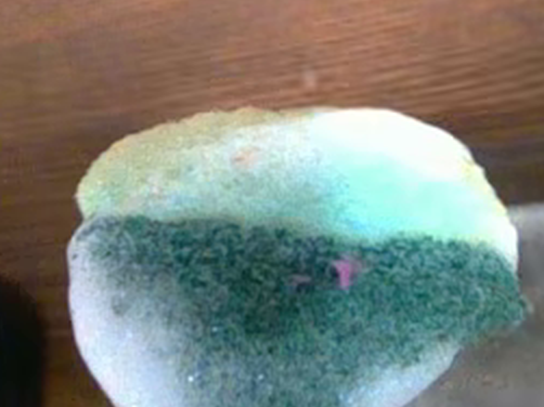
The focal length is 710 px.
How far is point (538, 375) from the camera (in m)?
0.162
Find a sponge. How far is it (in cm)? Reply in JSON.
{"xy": [291, 252], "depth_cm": 7.4}
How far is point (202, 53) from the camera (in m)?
0.223
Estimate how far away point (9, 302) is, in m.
0.187
